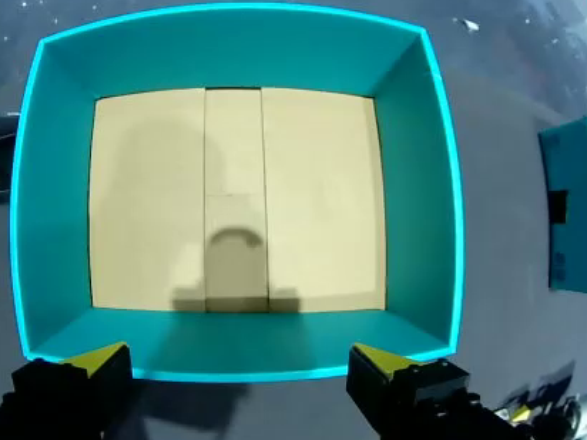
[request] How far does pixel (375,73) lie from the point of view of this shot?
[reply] 312 mm.
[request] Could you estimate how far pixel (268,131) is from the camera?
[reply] 339 mm.
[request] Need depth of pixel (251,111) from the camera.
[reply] 337 mm.
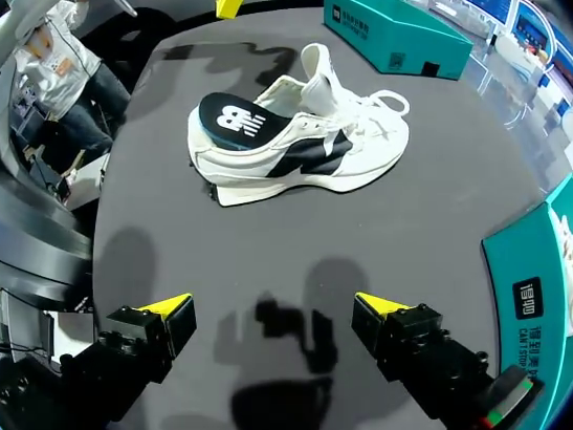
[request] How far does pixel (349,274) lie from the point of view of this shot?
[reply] 243 mm.
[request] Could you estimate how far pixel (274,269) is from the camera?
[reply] 251 mm.
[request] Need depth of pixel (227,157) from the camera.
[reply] 208 mm.
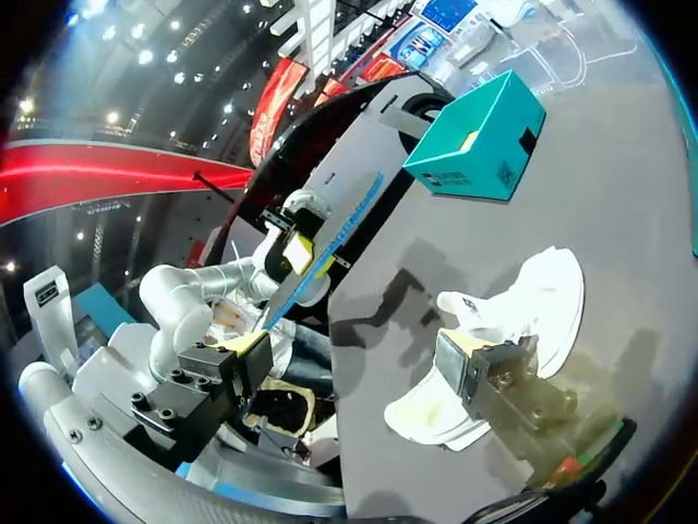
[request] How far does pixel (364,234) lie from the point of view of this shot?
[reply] 2706 mm.
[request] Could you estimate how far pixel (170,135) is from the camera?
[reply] 3686 mm.
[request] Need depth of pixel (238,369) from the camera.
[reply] 72 mm.
